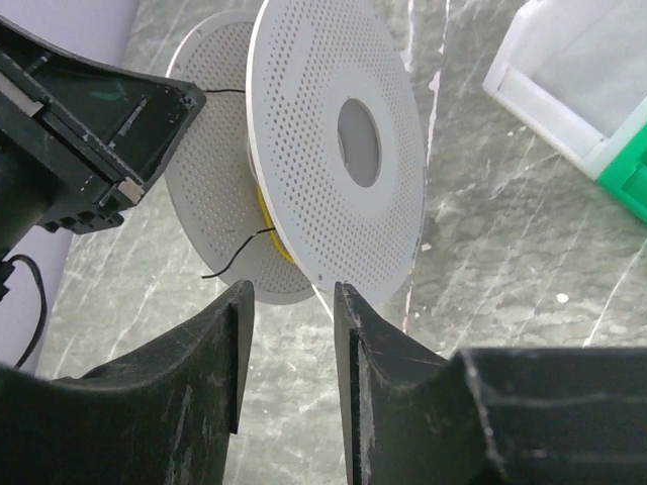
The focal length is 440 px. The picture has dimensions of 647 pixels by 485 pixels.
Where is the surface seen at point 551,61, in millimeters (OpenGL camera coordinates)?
(196, 156, -380)

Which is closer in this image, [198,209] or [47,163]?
[47,163]

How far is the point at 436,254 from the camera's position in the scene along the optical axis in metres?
0.386

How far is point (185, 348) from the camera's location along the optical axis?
0.296 ft

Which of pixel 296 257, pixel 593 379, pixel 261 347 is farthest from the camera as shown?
pixel 261 347

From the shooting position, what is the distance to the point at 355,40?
25.9 centimetres

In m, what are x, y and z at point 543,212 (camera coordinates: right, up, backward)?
(0.177, 0.024, -0.357)

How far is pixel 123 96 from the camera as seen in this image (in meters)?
0.199

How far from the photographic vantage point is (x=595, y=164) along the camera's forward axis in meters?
0.315

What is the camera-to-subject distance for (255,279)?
26.6cm

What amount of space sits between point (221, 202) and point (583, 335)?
275 mm

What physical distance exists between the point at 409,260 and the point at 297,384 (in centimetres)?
17.8

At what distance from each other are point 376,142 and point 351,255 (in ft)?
0.272

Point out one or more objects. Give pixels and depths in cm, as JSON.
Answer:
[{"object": "spool", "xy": [339, 153], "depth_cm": 24.4}]

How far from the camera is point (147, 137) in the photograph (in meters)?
0.206

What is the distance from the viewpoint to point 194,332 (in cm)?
10.0

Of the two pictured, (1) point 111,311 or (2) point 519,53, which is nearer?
(2) point 519,53

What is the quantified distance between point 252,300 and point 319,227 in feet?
0.252
